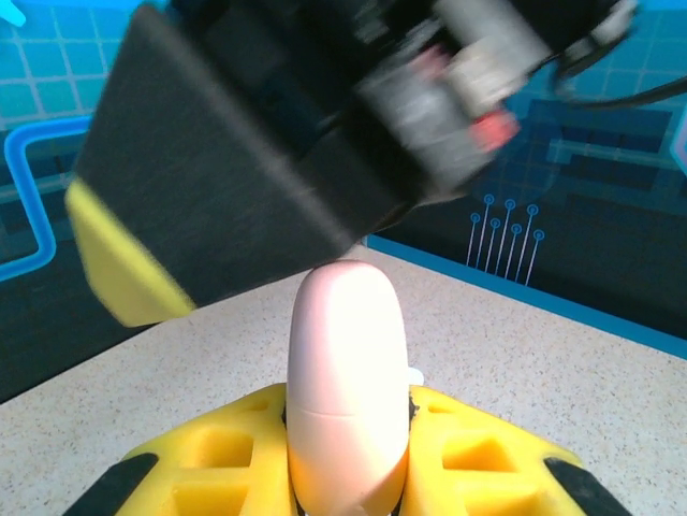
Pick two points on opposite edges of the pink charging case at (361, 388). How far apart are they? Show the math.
Physical size: about 1.9 cm
Edges: (287, 388), (408, 388)
Apparent size = 408 - 287 = 121 px
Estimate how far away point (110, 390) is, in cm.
49.5
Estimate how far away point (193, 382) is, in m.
0.510
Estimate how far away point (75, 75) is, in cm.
44.8
